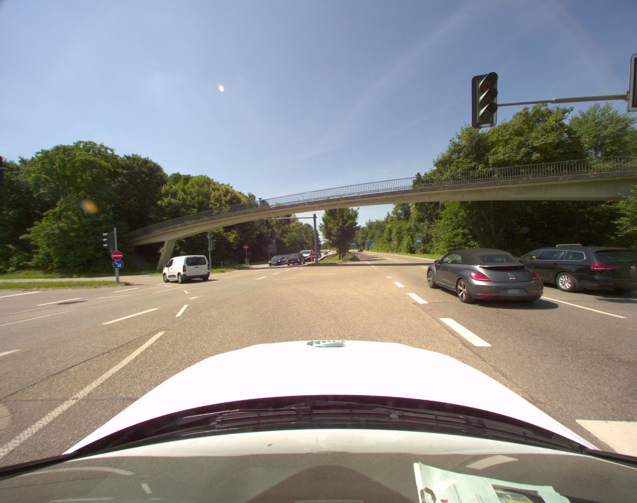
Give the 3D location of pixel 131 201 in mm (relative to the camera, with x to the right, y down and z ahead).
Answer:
(-30287, -7615, 37732)

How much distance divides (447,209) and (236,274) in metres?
27.6

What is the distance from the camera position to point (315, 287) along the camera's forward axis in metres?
10.0

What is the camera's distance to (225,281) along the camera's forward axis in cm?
1537

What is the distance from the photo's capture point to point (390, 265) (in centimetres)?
2172

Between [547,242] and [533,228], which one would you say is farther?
[533,228]

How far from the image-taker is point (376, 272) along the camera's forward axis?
15.8 m

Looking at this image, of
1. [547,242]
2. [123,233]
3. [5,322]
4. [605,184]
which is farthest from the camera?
[123,233]

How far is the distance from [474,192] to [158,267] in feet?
128

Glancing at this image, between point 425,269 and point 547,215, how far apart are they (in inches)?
846

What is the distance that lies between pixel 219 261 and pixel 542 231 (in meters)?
45.0

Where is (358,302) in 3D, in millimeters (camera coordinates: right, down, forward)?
(1049, 1515, 7013)

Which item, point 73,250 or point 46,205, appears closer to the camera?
point 73,250

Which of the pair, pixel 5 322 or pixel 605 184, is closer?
pixel 5 322

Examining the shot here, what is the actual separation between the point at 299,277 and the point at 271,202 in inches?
515

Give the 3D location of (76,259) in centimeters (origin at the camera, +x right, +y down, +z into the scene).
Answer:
(-3204, 119, 3091)

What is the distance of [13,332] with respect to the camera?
18.5ft

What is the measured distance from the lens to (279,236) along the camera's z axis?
230ft

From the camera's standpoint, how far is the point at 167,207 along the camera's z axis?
40.8 m

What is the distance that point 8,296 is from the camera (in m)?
14.1

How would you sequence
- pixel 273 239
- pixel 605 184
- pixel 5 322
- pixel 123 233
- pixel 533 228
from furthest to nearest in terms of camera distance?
pixel 273 239, pixel 123 233, pixel 533 228, pixel 605 184, pixel 5 322

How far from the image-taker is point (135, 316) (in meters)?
6.43

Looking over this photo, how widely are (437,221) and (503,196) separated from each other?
1884 centimetres
